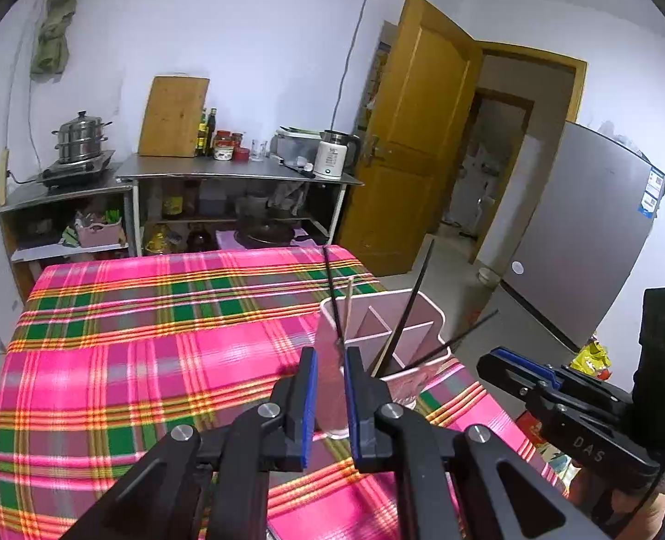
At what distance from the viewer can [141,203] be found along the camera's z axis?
1.165 m

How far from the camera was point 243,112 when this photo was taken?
135.5cm

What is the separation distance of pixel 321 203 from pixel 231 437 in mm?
1706

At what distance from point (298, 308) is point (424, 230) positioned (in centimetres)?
187.1

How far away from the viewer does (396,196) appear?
1.760 meters

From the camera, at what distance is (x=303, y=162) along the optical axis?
4.753ft

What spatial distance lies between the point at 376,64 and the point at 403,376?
6.389ft

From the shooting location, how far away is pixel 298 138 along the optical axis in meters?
1.381

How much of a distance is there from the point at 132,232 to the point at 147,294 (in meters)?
0.818

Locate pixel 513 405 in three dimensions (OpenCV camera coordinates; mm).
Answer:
(859, 631, 1030)

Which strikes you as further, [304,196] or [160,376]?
[304,196]

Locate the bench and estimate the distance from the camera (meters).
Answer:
[152, 329], 0.358 meters

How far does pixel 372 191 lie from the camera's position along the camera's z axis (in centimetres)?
163.1

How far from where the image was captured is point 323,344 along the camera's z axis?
29.3 cm

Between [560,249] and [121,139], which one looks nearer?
[560,249]

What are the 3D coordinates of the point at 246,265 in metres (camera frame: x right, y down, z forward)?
(-0.180, -0.009, 0.571)

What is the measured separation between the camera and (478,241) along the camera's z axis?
2893 millimetres

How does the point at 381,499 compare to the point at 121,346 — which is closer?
the point at 381,499
